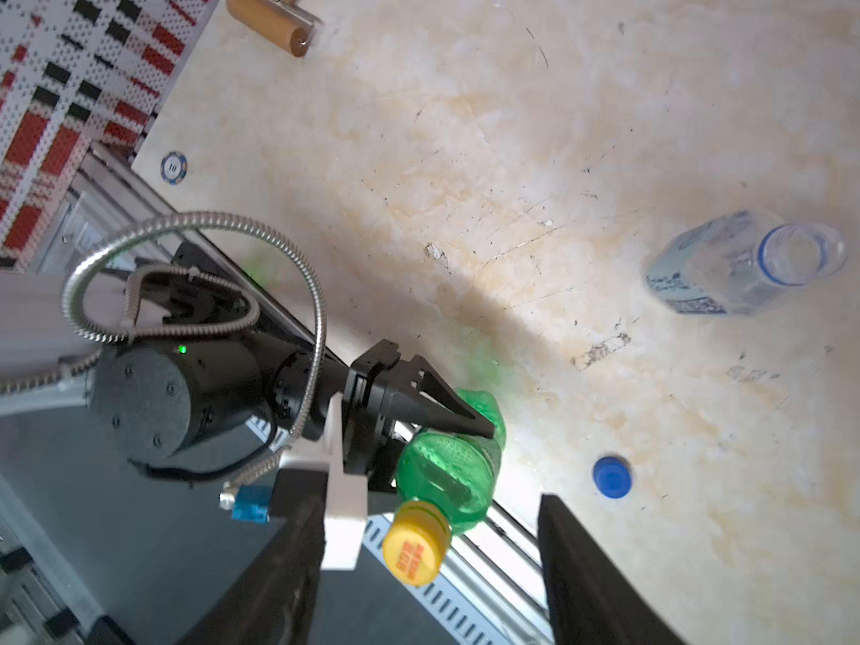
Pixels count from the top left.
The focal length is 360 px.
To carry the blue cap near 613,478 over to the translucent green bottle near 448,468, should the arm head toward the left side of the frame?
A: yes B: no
A
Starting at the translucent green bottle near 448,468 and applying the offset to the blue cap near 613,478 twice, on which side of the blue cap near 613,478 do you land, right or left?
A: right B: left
A
